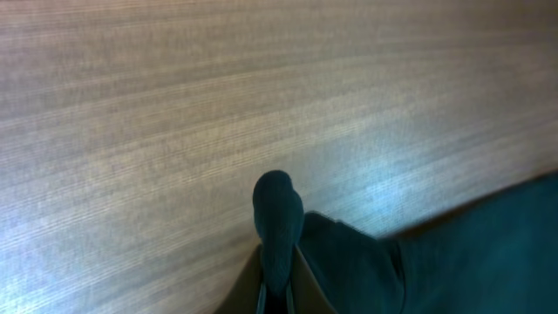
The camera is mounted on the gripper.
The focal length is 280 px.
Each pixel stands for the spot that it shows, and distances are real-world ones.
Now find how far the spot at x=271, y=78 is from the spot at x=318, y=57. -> 5.9 cm
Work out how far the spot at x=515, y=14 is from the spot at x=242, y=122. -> 46.8 cm
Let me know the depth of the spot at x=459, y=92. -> 33.3 cm
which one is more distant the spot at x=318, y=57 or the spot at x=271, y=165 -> The spot at x=318, y=57
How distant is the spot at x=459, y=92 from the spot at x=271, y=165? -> 25.4 cm
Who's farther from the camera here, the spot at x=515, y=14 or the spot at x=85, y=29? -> The spot at x=515, y=14
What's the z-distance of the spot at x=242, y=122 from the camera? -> 23.8 cm
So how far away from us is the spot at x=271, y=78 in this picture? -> 25.9 cm
